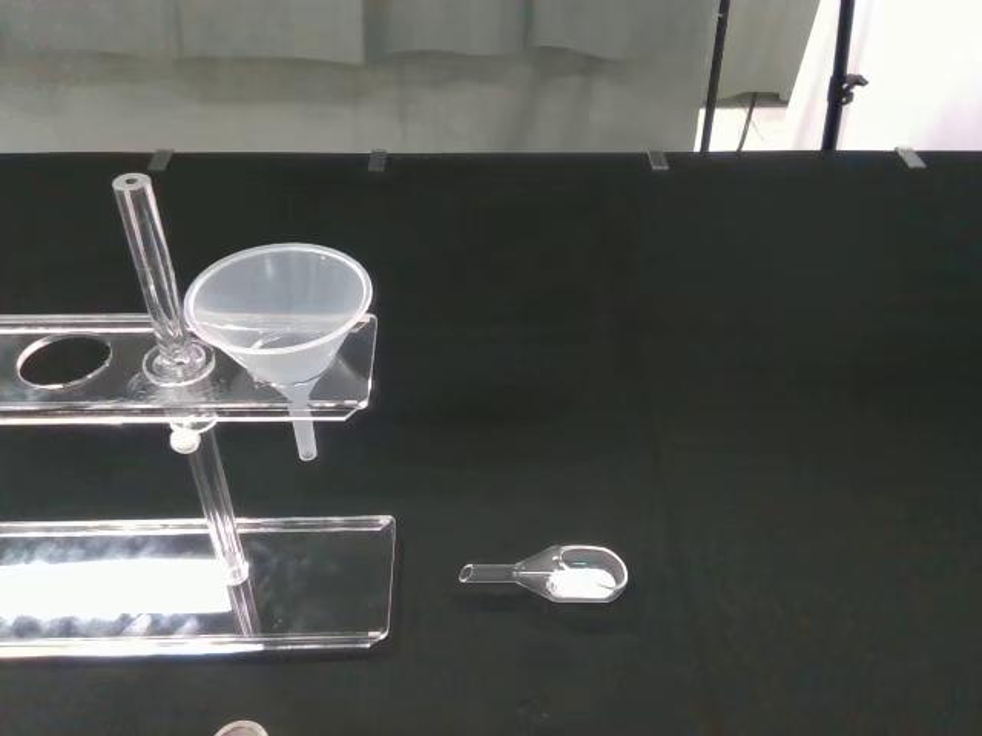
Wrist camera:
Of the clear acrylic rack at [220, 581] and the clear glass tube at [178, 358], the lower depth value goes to the clear glass tube.
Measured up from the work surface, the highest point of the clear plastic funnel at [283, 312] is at 8.7in.
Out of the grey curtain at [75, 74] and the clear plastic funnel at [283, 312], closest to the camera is the clear plastic funnel.
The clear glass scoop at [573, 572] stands 0.7in high.
